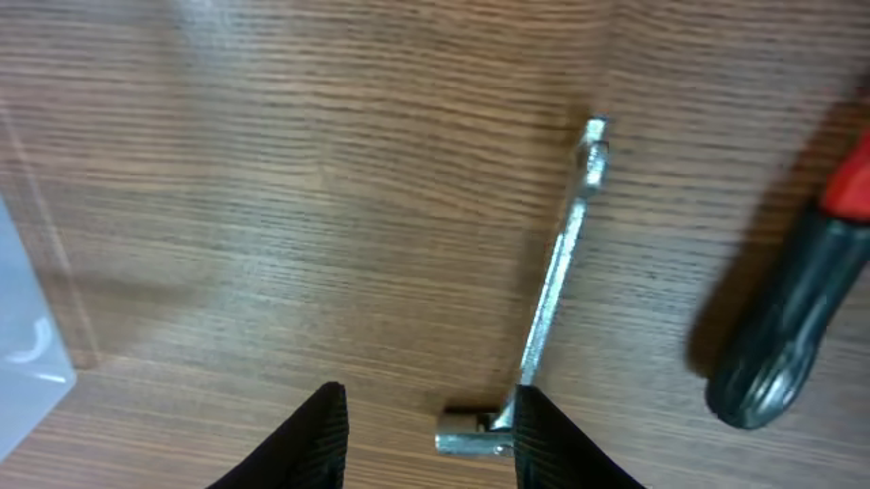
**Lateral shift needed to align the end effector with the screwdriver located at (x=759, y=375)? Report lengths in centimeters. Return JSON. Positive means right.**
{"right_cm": 9.8}

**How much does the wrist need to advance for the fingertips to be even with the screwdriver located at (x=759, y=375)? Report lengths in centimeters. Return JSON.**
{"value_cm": 3.1}

